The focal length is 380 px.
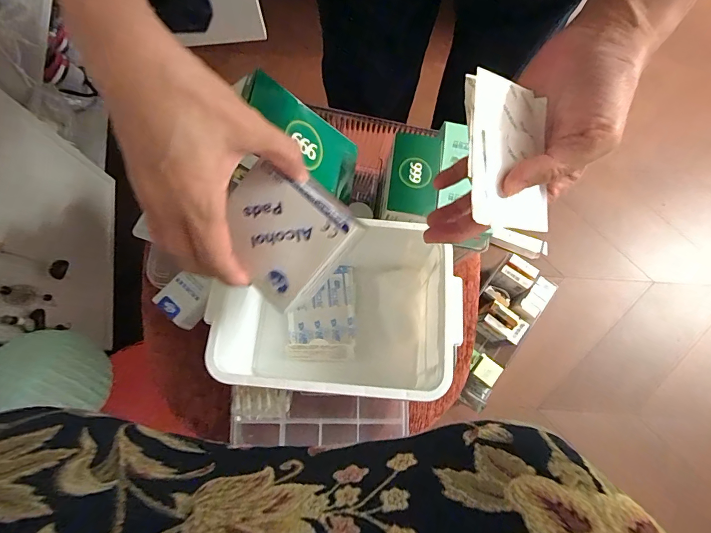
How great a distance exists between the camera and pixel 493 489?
21.9cm

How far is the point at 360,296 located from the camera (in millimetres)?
467

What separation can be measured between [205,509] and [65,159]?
803mm

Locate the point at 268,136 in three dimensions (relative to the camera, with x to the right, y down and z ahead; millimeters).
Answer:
(-53, -78, 228)

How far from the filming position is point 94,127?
904mm

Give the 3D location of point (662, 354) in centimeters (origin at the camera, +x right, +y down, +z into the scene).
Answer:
(80.6, 23.1, 99.2)

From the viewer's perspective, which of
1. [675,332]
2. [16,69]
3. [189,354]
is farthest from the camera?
[675,332]

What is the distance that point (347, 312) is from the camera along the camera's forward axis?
0.46 metres

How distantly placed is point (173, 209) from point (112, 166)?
35.64 inches

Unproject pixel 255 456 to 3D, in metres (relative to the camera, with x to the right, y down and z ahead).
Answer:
(-0.077, 0.147, 0.291)

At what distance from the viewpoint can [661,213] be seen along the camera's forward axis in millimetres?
1181

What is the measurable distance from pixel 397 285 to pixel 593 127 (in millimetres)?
286

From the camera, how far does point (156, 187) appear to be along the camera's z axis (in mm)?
214

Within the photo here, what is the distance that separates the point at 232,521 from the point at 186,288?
11.31 inches

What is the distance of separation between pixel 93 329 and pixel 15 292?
0.21 metres

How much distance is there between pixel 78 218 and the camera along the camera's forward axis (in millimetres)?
751

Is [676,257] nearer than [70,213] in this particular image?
No

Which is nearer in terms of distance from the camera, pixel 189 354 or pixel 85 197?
pixel 189 354

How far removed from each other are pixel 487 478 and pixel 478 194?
0.564ft

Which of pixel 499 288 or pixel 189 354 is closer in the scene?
pixel 189 354

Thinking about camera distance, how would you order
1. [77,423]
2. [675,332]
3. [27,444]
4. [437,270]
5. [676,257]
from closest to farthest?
[27,444]
[77,423]
[437,270]
[675,332]
[676,257]

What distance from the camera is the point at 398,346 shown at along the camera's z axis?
45.2cm

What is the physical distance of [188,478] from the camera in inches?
10.08
